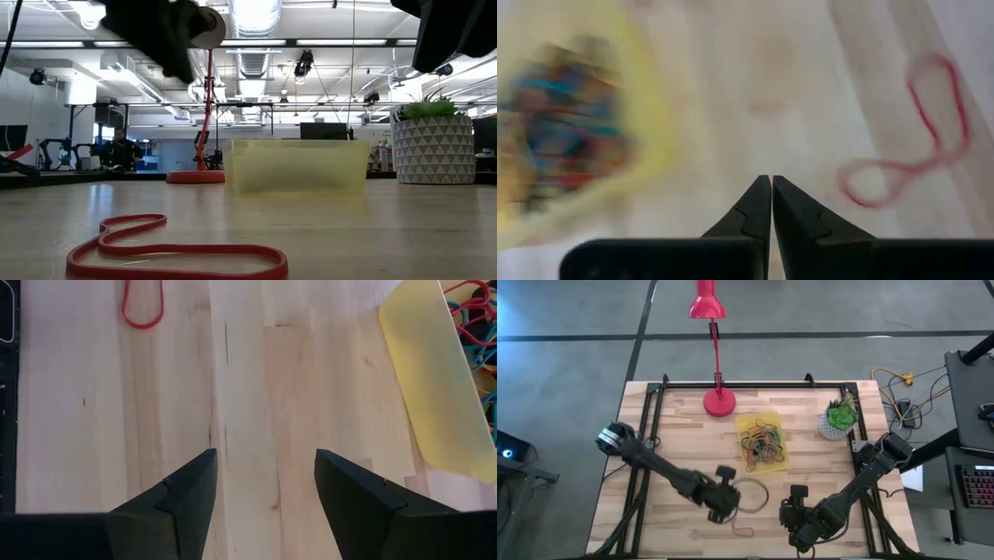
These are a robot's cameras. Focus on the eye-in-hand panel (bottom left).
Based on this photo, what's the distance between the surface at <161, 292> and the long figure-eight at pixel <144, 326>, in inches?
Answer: Estimated: 1.3 inches.
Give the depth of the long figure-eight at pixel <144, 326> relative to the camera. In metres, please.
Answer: Around 0.198 metres.
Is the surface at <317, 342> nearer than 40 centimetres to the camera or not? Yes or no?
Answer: yes
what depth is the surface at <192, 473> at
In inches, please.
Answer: Approximately 3.2 inches.
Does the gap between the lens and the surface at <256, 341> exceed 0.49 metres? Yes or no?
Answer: no
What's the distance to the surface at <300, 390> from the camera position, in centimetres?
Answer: Close to 21.8 centimetres.
